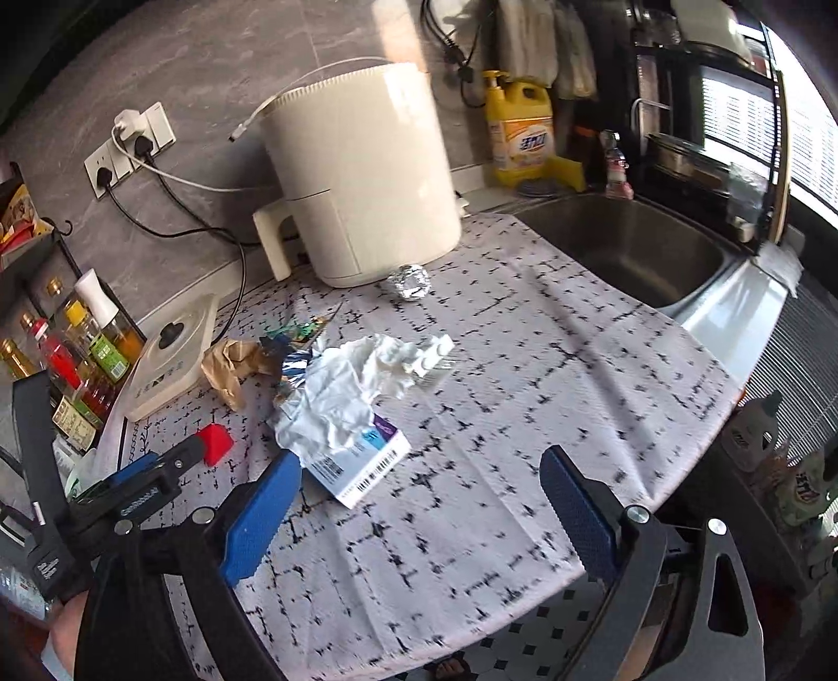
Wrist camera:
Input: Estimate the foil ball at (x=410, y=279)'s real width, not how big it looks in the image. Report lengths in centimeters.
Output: about 4.4 centimeters
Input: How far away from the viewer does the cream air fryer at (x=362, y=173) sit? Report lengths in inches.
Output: about 11.5 inches
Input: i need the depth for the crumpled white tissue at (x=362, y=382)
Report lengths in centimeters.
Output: about 26.8 centimeters
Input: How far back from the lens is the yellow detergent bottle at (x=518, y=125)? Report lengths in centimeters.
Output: about 46.3 centimeters
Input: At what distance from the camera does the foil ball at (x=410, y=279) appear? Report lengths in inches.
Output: about 13.1 inches
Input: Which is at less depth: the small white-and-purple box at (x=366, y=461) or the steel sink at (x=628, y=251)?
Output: the small white-and-purple box
